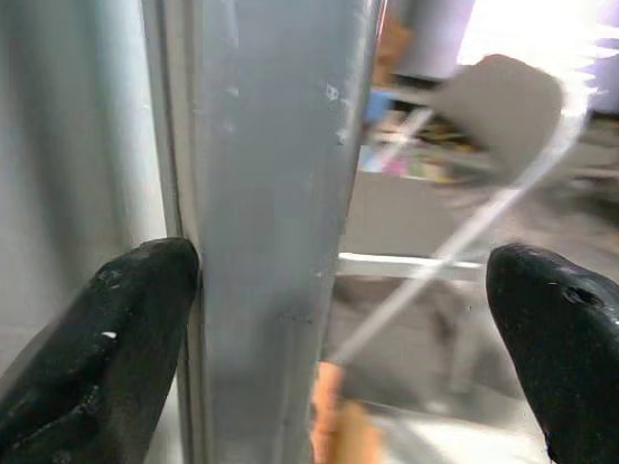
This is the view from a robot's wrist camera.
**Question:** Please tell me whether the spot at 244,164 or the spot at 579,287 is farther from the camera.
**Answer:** the spot at 244,164

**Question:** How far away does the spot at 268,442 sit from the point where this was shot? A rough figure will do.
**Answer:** 133 millimeters

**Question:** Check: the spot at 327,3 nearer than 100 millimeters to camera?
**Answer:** yes

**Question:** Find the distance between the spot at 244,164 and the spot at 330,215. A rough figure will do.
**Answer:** 23 millimeters

